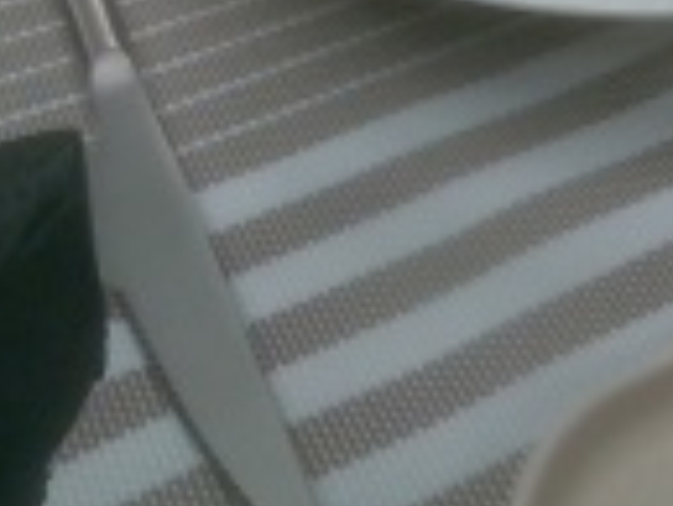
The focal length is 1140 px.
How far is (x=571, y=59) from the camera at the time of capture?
0.790ft

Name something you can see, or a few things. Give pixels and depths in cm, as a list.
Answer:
- knife (143, 232): 22.3 cm

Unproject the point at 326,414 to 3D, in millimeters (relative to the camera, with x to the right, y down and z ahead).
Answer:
(-1, 27, 199)

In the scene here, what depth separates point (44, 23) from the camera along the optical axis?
10.34 inches

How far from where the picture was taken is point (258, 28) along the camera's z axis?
0.257m

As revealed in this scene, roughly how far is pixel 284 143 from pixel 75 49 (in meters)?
0.058

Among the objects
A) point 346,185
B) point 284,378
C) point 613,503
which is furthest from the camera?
point 346,185

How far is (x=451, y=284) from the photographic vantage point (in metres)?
0.212

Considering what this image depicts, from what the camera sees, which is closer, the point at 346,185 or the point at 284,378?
the point at 284,378

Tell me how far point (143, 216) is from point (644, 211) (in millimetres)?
97

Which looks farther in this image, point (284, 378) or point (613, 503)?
point (284, 378)

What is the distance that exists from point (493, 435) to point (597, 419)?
0.064 ft

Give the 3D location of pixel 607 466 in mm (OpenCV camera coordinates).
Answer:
(44, 34, 184)

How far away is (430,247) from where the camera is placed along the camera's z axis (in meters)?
0.216

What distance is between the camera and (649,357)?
0.185 m

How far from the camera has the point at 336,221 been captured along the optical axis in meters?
0.222

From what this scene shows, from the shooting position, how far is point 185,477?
0.636ft
